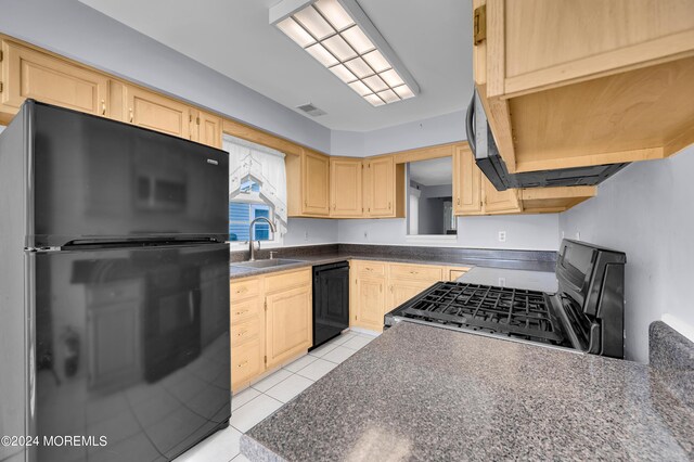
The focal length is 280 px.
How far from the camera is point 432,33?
1.89m

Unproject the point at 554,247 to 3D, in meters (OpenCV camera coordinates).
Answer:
(2.12, 0.17, 2.88)

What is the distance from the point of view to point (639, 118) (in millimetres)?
541

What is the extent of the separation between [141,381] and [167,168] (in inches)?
39.9

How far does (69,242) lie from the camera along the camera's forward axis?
1102 mm

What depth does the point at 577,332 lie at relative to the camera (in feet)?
2.96

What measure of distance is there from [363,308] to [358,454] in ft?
10.1

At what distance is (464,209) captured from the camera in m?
3.03

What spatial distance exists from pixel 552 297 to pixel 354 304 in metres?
2.31

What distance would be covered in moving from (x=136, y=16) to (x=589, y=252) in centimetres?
266

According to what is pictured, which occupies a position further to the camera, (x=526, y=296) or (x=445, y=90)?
(x=445, y=90)

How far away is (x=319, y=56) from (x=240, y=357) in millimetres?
2336

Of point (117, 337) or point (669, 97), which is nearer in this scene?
point (669, 97)

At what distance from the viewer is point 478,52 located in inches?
17.1

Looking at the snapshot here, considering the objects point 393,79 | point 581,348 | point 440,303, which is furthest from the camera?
point 393,79

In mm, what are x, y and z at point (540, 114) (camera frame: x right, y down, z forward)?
(354, -213, 515)

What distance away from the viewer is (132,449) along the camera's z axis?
127cm

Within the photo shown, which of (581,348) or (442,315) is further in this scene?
(442,315)

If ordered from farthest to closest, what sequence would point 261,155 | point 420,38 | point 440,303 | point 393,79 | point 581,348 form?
point 261,155, point 393,79, point 420,38, point 440,303, point 581,348

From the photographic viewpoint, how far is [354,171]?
379 centimetres

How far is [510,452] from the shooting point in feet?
1.38

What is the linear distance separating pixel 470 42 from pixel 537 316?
1.89 meters

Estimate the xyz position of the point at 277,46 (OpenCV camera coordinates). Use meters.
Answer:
(-0.50, -1.33, 2.03)
